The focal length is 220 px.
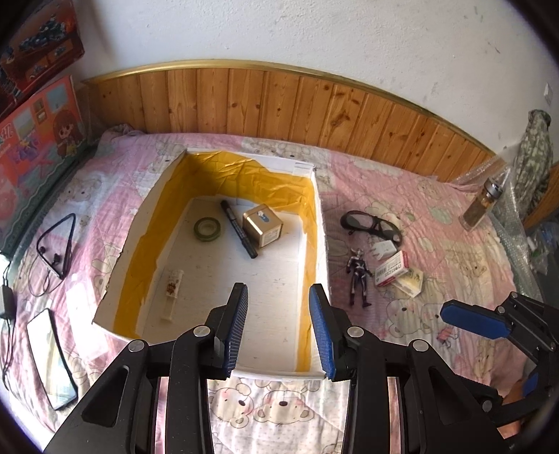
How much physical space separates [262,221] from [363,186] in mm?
324

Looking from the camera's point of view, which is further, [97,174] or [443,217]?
[443,217]

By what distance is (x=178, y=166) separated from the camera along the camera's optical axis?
324mm

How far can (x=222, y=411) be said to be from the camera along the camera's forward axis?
0.198 m

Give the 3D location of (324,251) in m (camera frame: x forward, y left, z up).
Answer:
(0.232, -0.048, -0.026)

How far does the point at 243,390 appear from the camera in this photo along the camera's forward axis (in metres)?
0.222

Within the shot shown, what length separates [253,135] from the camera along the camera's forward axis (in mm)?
606

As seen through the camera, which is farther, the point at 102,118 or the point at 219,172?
the point at 102,118

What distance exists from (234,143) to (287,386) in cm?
55.8

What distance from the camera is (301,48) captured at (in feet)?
1.362

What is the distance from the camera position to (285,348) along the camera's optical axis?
27.0 cm

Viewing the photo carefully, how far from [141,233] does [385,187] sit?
0.578m

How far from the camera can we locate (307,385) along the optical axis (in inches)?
9.32

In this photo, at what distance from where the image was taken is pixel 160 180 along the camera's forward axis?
0.924 ft

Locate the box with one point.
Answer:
(317, 224)

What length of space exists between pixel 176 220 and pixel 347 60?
0.547m

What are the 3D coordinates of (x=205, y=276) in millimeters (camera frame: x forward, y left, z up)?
(320, 113, -75)

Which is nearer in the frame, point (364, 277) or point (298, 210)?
point (364, 277)
